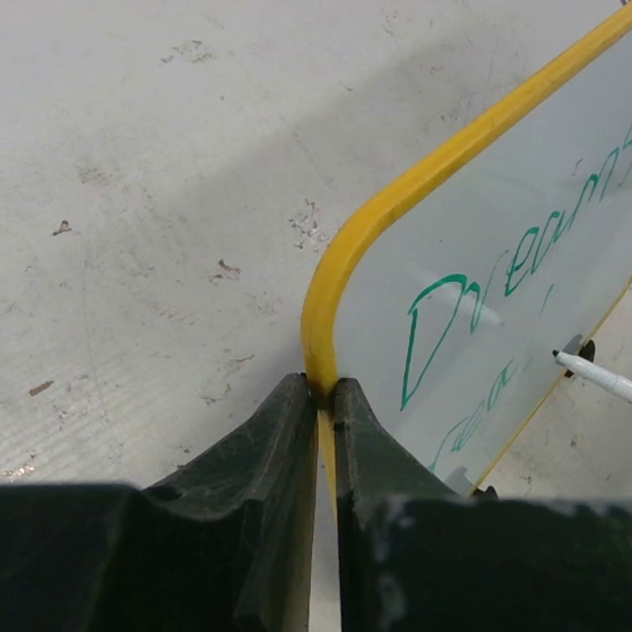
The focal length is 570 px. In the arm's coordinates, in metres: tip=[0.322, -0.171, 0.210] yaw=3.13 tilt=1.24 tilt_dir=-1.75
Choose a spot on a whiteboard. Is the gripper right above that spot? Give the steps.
Whiteboard: at (479, 263)
Going straight down, the gripper lands at: (185, 452)
Error right in the picture ~ 0.054 m
Error up in the picture ~ 0.046 m
Picture right, in the arm's axes = (cos(yaw), sin(yaw)) = (cos(3.13), sin(3.13)) = (-1.000, 0.012)
Picture up, in the arm's axes = (-sin(yaw), cos(yaw)) = (-0.012, -1.000)
Move = error right * picture right + error up * picture up = 0.054 * (-1.000, 0.012) + 0.046 * (-0.012, -1.000) = (-0.055, -0.045) m
New position = tip + move = (0.322, -0.171) + (-0.055, -0.045) = (0.267, -0.216) m
Length of the move = sqrt((-0.055)**2 + (-0.045)**2) = 0.071 m
Lined up (within 0.02 m)? 0.071 >= 0.02, so no
